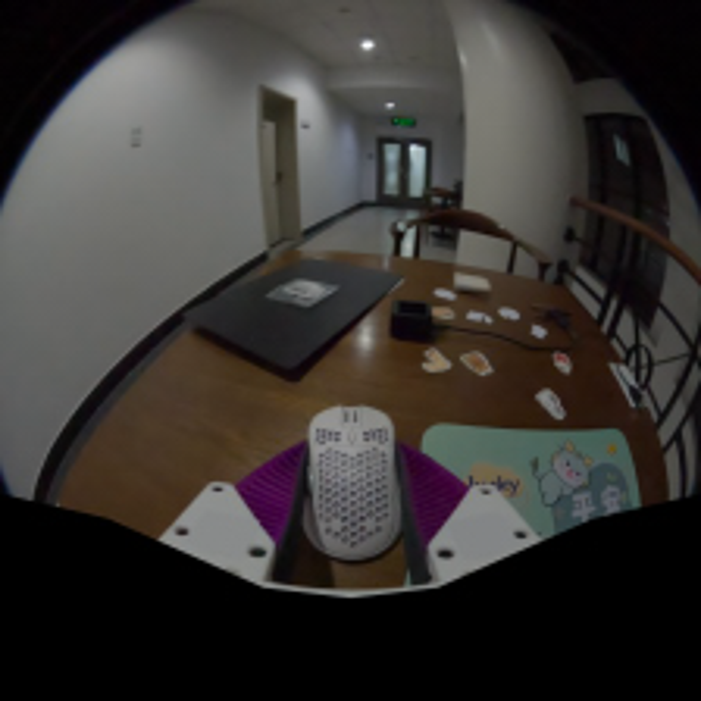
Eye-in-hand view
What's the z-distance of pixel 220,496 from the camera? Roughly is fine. 0.09 meters.
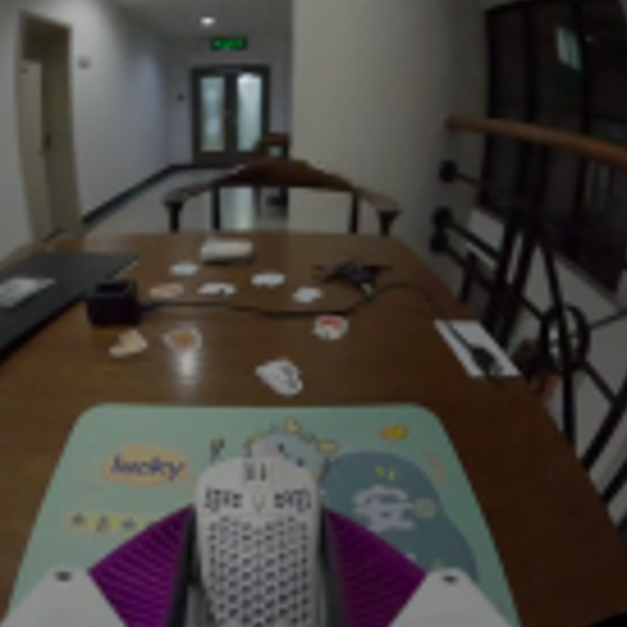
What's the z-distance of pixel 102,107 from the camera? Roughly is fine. 3.63 meters.
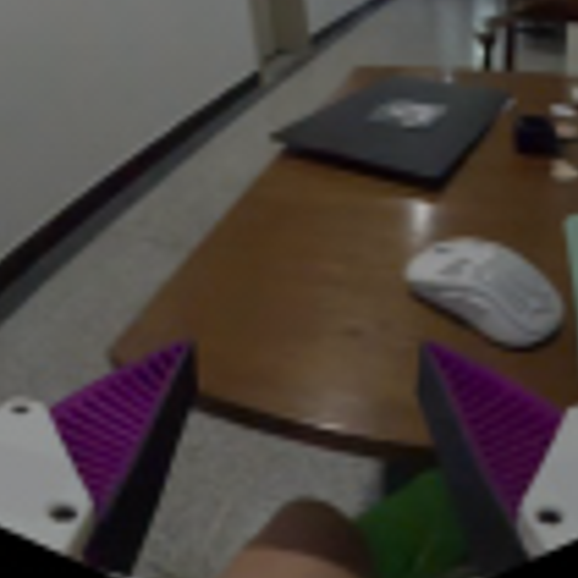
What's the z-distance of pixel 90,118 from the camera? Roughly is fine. 1.87 meters.
